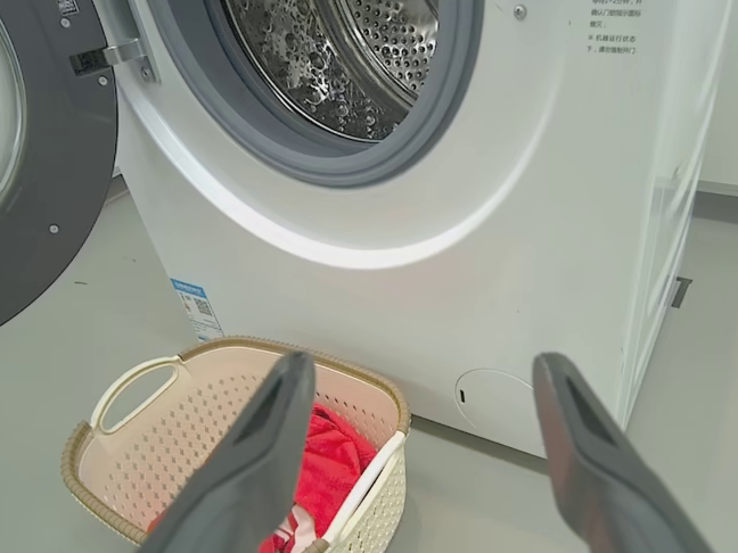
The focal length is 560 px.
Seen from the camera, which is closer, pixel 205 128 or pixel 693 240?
pixel 205 128

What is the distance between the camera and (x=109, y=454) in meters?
0.537

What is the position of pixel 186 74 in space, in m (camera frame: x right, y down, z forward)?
(-0.174, -0.191, 0.552)

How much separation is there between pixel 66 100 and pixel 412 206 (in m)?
0.323

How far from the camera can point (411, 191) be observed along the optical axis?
49.1 cm

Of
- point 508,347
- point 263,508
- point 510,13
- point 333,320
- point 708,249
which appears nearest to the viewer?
point 263,508

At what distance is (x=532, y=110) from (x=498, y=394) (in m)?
0.277

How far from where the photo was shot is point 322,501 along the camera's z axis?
50.8 cm

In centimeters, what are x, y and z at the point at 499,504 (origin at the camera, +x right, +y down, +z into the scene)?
(13.0, 23.1, 54.6)

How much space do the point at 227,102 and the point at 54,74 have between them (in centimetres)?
14.6

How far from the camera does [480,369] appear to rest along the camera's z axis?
533 millimetres

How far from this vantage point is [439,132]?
442mm

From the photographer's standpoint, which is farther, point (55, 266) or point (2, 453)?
point (2, 453)

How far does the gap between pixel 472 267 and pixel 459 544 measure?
0.879 ft

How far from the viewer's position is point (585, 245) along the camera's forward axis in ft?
1.320

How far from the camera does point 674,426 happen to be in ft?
1.960

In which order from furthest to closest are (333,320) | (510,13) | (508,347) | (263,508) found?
(333,320) → (508,347) → (510,13) → (263,508)

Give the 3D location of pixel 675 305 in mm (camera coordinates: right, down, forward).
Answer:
(435, 41, 774)

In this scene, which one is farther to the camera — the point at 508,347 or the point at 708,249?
the point at 708,249

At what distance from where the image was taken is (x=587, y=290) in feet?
1.382

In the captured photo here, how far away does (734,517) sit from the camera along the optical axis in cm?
49.7

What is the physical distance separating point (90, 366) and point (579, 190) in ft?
2.488

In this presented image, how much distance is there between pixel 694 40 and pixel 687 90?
0.033 metres
